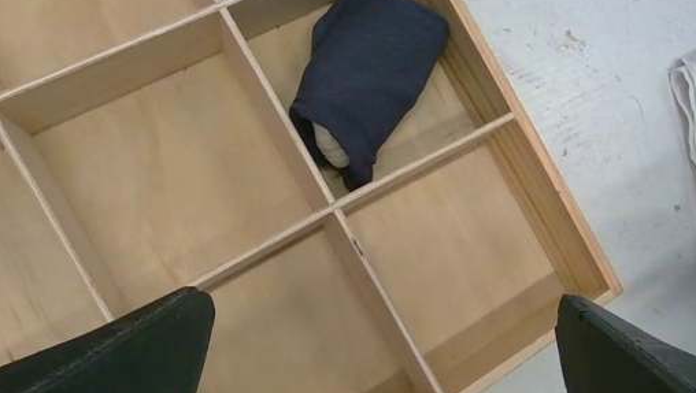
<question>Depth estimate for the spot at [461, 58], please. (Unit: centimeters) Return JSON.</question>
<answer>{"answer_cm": 33.2}</answer>
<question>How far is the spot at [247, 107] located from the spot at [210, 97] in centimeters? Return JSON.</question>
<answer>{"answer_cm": 2.0}</answer>
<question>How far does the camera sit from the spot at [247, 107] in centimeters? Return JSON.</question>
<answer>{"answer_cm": 33.3}</answer>
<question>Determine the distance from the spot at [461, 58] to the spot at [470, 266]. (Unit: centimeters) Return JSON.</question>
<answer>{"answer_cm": 11.7}</answer>
